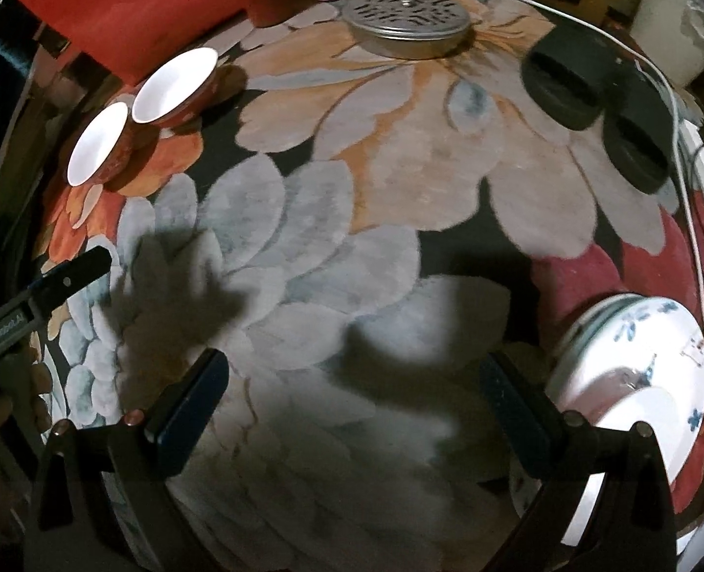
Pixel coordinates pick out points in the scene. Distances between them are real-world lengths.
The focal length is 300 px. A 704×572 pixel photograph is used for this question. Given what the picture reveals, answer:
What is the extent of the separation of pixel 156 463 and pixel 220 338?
0.171 m

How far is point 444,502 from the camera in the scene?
0.175 meters

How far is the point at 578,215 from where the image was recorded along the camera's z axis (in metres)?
0.194

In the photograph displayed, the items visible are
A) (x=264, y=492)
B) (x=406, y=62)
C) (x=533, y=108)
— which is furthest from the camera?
(x=406, y=62)

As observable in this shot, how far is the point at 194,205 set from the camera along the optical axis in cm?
24.0

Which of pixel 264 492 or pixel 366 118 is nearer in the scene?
pixel 264 492

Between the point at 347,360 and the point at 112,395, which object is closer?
the point at 347,360

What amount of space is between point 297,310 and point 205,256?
95mm

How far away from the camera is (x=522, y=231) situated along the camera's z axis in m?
0.200

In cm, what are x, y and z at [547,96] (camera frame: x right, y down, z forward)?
(18.4, -17.3, 19.3)

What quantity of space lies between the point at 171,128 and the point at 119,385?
0.937ft

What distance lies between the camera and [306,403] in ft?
0.662

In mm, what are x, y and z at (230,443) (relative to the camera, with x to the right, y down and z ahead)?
(-97, 128, 203)

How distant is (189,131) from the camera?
25.7 cm

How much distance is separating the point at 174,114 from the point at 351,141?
0.574 feet

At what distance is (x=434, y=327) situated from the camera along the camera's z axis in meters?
0.199

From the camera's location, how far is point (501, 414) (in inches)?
3.51

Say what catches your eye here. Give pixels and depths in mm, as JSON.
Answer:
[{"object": "round perforated metal tin", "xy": [404, 20], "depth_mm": 205}]
